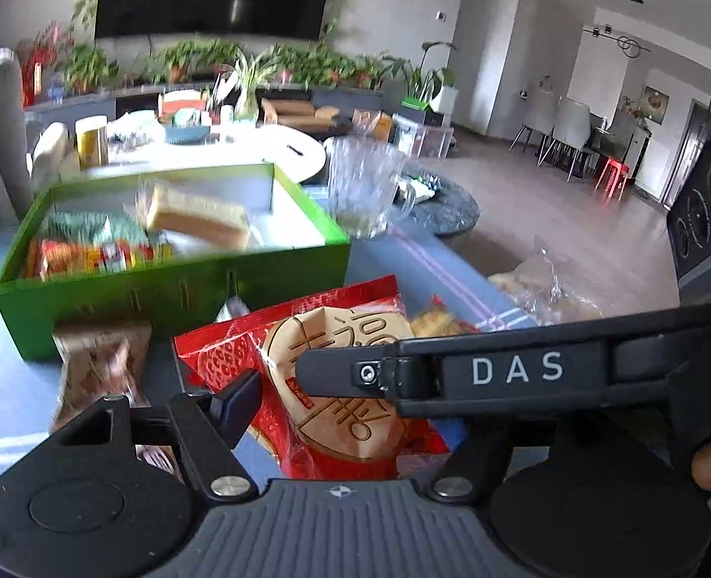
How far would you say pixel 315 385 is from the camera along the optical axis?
124 mm

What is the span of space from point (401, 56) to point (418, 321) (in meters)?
3.25

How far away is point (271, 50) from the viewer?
7.214 ft

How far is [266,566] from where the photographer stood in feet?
0.14

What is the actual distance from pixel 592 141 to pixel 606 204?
1047 millimetres

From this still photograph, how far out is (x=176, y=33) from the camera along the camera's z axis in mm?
1788

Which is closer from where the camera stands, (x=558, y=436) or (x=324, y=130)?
(x=558, y=436)

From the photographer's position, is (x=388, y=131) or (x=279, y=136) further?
(x=388, y=131)

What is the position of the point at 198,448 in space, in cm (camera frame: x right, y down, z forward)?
(-3.3, 3.4, 7.0)

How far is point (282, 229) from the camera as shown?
1.383 ft

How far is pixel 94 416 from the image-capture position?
0.07 meters

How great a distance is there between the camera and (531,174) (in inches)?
131.24

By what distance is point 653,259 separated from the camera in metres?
2.42

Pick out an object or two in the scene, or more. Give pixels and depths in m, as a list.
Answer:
- brown snack packet (97,363): 0.197 m
- green box (178,291): 0.240 m
- wrapped cake slice (196,220): 0.326 m

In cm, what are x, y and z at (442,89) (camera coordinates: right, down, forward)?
(72.7, -163.4, 277.4)

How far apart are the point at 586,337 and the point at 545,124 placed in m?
4.43

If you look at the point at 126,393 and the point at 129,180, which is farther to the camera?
the point at 129,180

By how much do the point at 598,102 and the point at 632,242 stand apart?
2.69m
